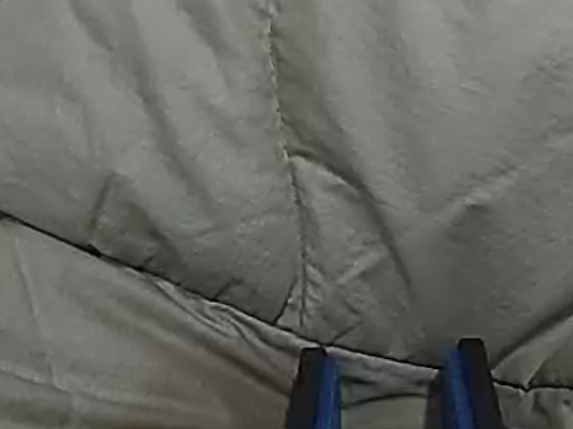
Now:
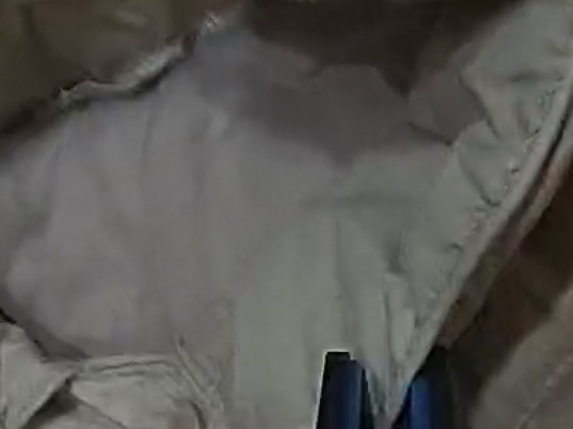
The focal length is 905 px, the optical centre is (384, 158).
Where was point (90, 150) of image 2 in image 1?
out of view
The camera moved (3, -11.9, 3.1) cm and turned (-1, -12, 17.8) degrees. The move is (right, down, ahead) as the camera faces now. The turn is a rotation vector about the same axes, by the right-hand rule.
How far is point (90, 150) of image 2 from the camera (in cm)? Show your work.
Match in image 1: out of view, so can't triangulate
Depth ≈ 22.2 cm
